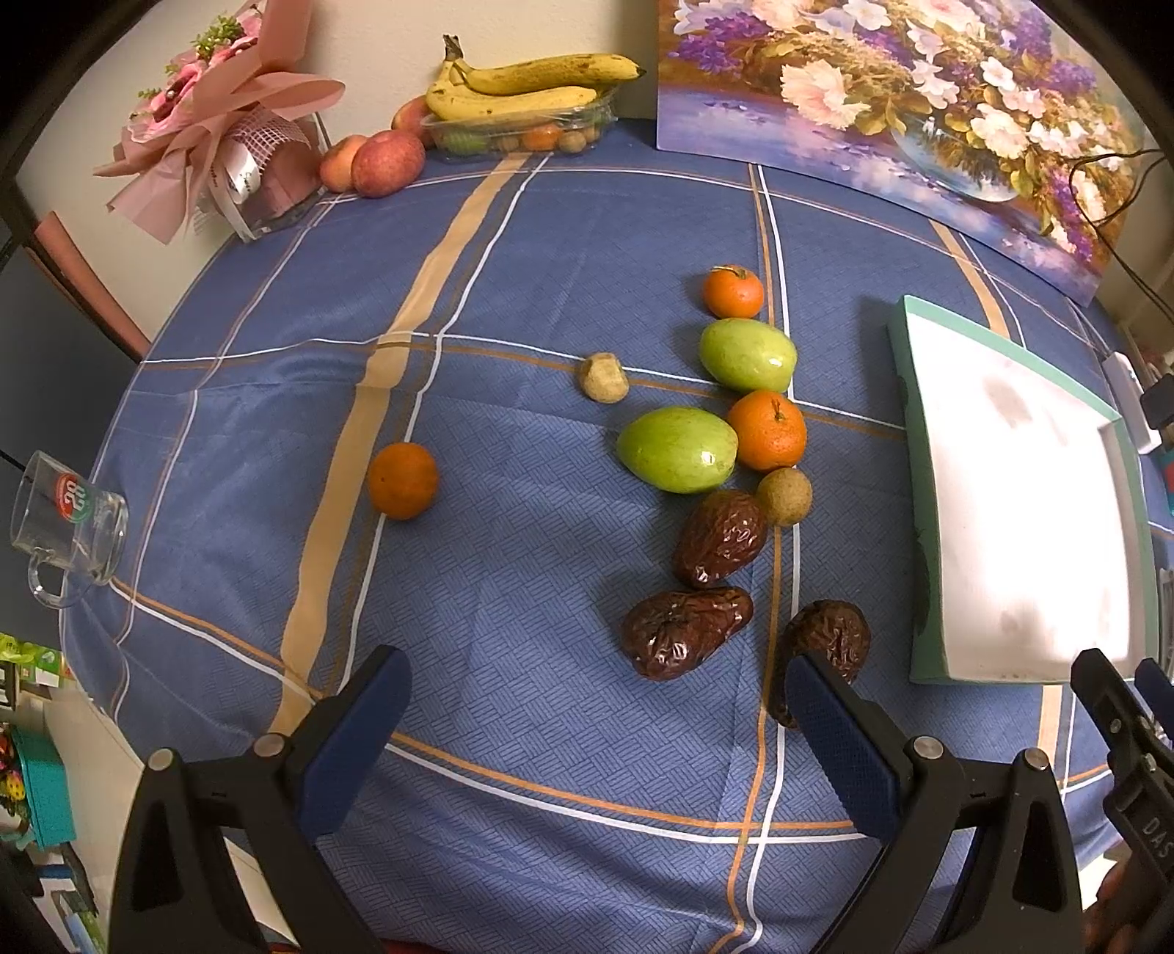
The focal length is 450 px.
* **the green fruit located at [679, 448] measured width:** 4 centimetres
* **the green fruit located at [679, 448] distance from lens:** 18 centimetres
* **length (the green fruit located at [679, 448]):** 5 centimetres
